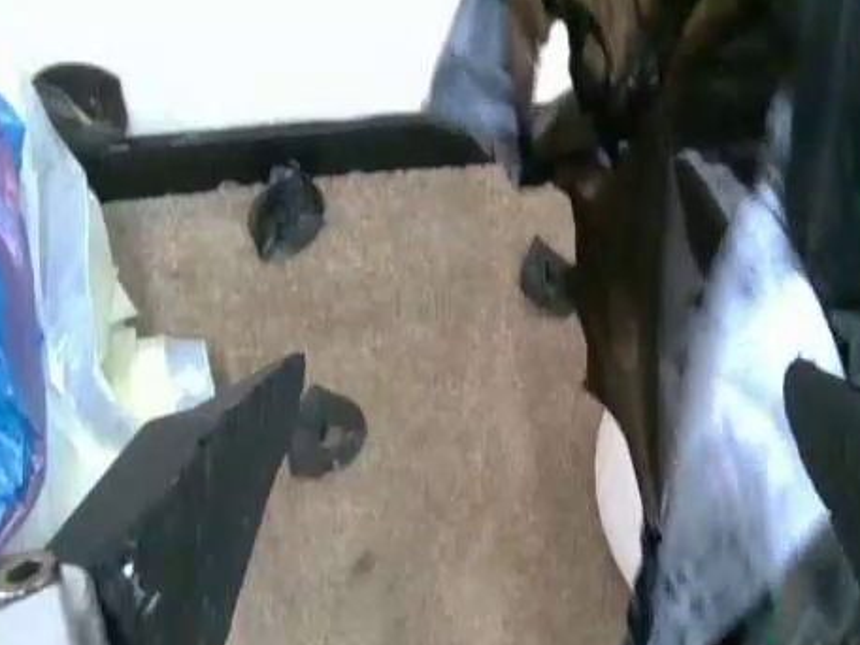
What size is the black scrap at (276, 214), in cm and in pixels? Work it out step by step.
Physical size ≈ 6.9 cm
Opposite edges: (249, 225), (321, 198)
Size in the image = √((321 - 249)² + (225 - 198)²) = 77 px
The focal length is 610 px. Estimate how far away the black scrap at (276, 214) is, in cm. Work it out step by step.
Distance from the camera = focal length · physical size / size in the image = 610 · 6.9 / 77 = 54.7 cm
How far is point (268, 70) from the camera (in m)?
0.524
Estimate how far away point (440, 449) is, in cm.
51.2
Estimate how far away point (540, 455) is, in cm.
51.8
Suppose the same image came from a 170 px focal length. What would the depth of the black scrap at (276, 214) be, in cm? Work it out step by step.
Distance from the camera = focal length · physical size / size in the image = 170 · 6.9 / 77 = 15.2 cm
